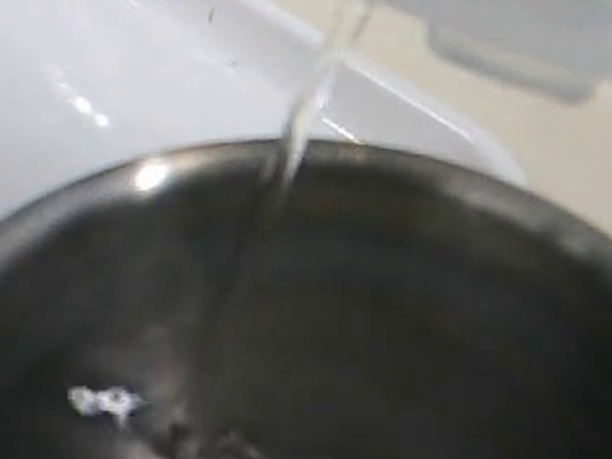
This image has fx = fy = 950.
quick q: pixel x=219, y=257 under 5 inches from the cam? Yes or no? yes
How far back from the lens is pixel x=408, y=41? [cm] 28.2 centimetres
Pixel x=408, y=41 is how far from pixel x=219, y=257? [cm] 19.4 centimetres
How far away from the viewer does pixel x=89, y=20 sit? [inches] 10.5 inches
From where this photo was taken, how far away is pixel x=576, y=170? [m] 0.244 metres
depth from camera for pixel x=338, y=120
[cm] 24.6 centimetres
